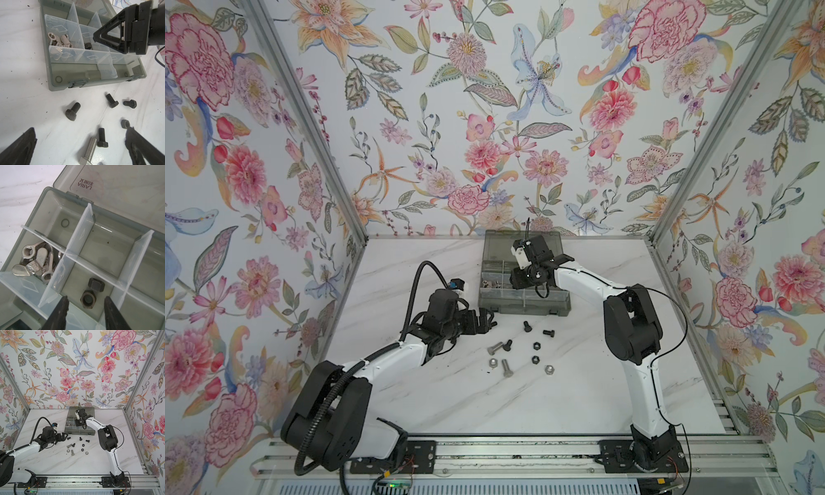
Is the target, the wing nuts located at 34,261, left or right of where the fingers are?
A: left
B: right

A

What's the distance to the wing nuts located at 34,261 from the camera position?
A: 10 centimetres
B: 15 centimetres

B

